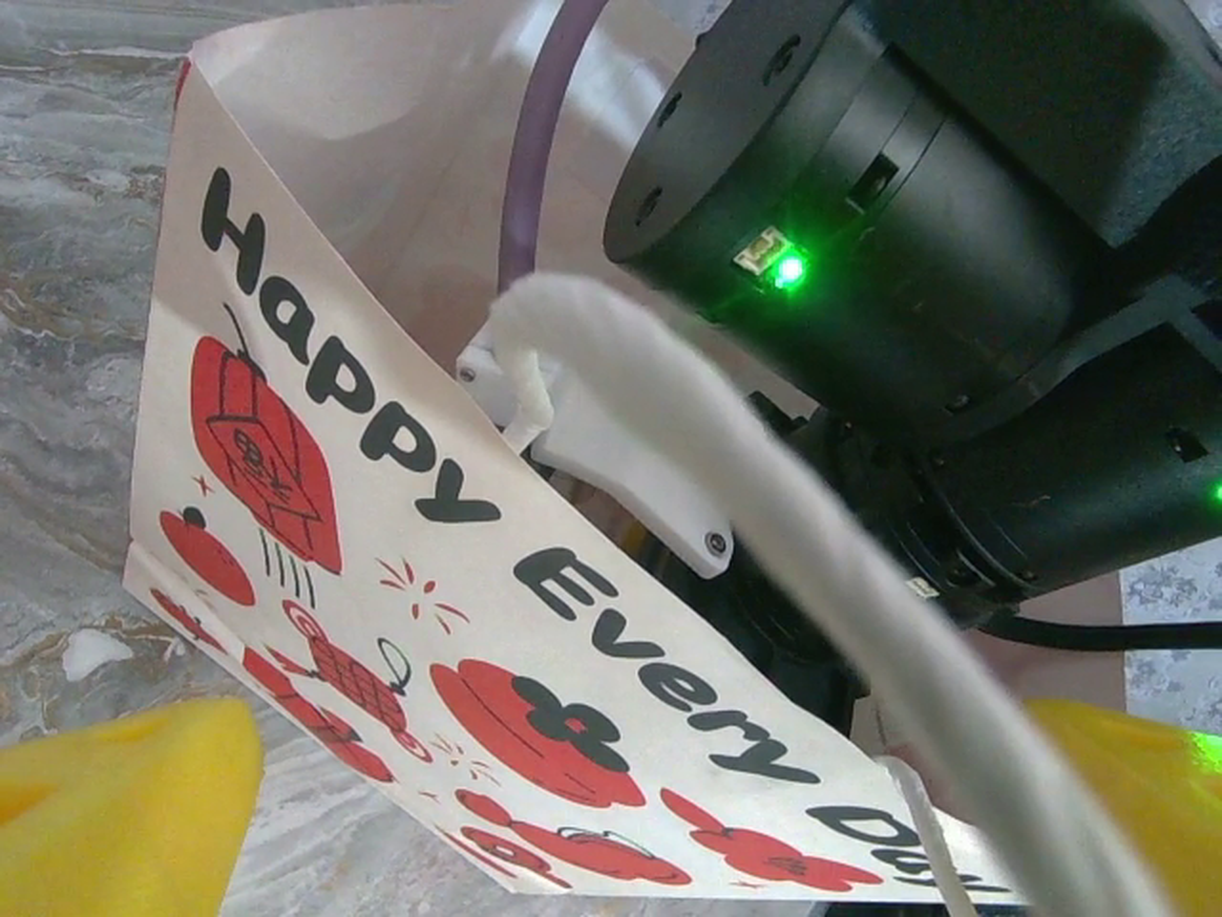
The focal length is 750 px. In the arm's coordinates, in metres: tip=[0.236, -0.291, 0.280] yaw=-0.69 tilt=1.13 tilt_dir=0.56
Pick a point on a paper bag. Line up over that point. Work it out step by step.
Paper bag: pixel (340, 530)
Spot straight below the gripper: (243, 880)
Gap right in the image ~ -0.027 m (as if seen from straight overhead; perspective puts the point's pixel right of the landing spot)
Gap up in the image ~ 0.054 m
Image right, in the arm's axes = (cos(yaw), sin(yaw)) = (cos(-0.69), sin(-0.69)) = (0.771, -0.637)
Image up, in the arm's axes = (-sin(yaw), cos(yaw)) = (0.637, 0.771)
Move = gap right * image right + gap up * image up = -0.027 * (0.771, -0.637) + 0.054 * (0.637, 0.771) = (0.014, 0.059) m
Goal = tip + move = (0.236, -0.291) + (0.014, 0.059) = (0.250, -0.232) m
Length of the move = sqrt(0.014**2 + 0.059**2) = 0.061 m
Lined up to begin with (within 0.02 m)? 0.061 >= 0.02, so no
